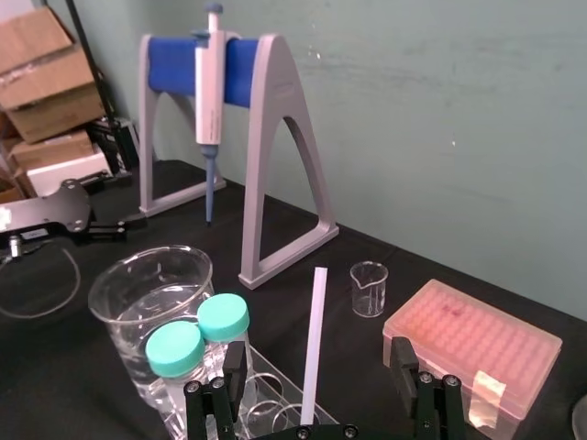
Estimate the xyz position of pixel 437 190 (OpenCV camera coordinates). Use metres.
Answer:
(0.276, -0.071, 0.712)

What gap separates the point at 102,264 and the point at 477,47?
2.134ft

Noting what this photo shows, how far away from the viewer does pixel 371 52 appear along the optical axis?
2.234 feet

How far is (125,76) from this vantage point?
4.927 ft

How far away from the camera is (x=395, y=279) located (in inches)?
17.36

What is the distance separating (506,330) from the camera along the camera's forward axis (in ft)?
0.98

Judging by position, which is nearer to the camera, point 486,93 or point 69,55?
point 486,93

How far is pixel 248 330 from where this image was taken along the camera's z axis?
38.9 centimetres

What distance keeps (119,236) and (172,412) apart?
21.1cm

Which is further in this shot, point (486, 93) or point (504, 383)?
point (486, 93)

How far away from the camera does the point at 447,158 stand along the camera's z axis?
669 millimetres

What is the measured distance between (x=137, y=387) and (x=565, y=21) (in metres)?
0.66

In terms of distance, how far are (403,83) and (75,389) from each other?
0.67 m

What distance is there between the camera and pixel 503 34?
52.5 centimetres

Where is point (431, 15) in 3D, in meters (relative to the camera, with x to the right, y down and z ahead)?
(0.218, -0.342, 0.580)

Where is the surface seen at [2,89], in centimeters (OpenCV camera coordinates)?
(-113.3, -52.5, 137.7)

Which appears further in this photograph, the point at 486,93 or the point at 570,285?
the point at 570,285

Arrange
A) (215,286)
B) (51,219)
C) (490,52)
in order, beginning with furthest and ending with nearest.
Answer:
(490,52) → (215,286) → (51,219)

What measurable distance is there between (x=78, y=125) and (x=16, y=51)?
1.072 feet

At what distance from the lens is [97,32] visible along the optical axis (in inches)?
59.42

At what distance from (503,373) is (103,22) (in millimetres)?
1753

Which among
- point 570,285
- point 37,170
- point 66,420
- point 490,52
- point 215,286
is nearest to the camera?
point 66,420

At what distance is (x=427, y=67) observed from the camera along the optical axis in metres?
0.62
